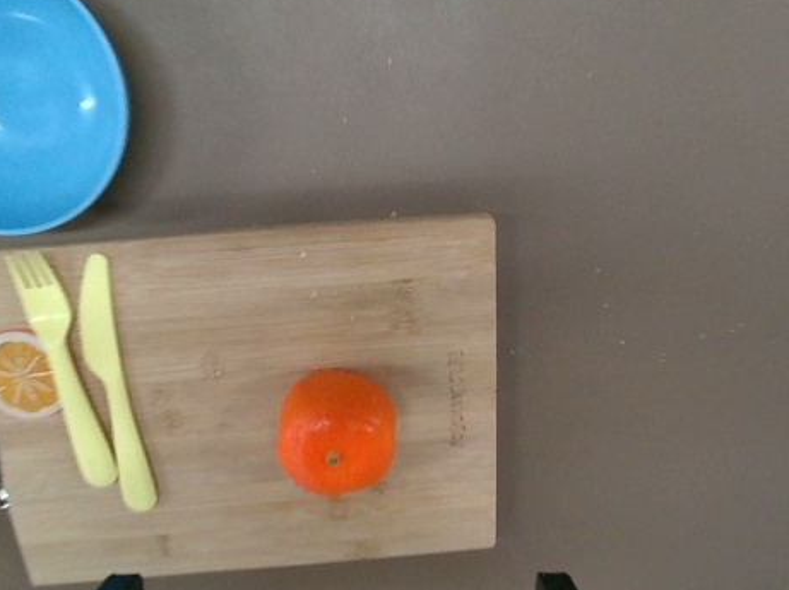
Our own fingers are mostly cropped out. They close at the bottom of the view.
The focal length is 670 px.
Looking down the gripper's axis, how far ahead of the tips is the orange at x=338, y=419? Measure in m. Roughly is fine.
0.21 meters
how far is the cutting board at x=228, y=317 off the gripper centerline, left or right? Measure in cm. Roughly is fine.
8 centimeters to the left
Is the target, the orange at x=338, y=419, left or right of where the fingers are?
Left
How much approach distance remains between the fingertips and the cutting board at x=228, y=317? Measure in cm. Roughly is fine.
25 centimeters
